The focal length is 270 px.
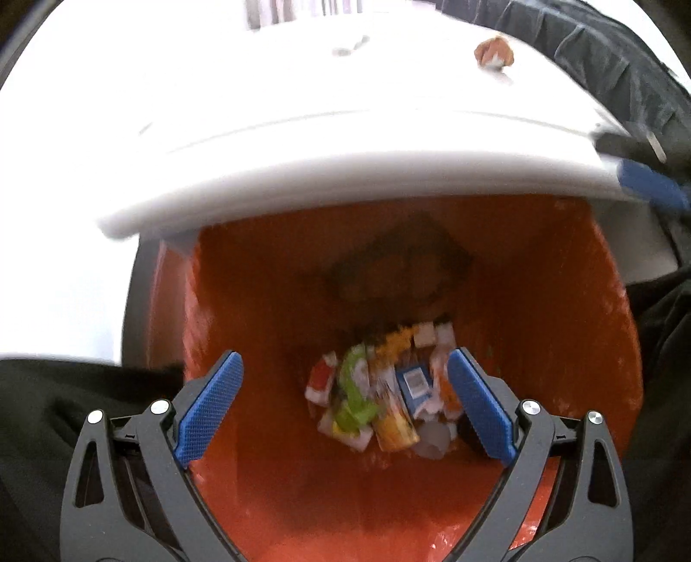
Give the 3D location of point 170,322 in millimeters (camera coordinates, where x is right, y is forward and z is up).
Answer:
(-377, 474, -89)

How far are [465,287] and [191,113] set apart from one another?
0.402 m

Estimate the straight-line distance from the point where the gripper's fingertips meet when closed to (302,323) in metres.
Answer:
0.199

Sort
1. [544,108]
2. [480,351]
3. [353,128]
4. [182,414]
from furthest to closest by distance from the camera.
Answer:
[480,351]
[544,108]
[353,128]
[182,414]

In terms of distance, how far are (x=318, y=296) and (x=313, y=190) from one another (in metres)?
0.185

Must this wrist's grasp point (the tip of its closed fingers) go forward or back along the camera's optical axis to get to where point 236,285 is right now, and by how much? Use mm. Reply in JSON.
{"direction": "forward", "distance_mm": 69}

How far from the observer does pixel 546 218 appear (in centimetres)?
21.2

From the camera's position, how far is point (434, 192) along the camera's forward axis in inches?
6.47

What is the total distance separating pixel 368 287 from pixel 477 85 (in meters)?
0.263

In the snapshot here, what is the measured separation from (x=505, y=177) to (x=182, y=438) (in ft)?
0.703

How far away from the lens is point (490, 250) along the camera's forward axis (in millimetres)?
270

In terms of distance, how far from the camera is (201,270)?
17.8 cm

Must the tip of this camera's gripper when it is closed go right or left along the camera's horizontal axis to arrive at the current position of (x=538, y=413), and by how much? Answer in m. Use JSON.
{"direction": "right", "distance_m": 0.059}

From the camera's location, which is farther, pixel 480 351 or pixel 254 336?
pixel 480 351

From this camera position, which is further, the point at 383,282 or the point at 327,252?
the point at 383,282

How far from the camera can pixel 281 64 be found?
0.220 meters

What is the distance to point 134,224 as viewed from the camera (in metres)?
0.150

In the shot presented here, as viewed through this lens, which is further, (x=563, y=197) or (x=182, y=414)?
(x=563, y=197)

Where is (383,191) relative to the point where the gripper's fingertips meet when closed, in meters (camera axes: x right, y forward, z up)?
(0.023, 0.030, 0.091)

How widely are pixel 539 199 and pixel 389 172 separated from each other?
0.516 ft

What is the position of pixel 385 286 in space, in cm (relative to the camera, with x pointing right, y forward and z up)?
(4.6, 32.4, -0.6)

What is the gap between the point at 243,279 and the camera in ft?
0.688

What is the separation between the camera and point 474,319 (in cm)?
40.6

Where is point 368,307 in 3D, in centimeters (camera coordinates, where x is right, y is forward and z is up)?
(3.0, 37.3, -3.7)

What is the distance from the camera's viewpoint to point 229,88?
204 mm

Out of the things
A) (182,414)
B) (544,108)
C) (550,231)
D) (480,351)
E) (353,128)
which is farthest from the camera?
(480,351)

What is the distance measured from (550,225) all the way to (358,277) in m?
0.228
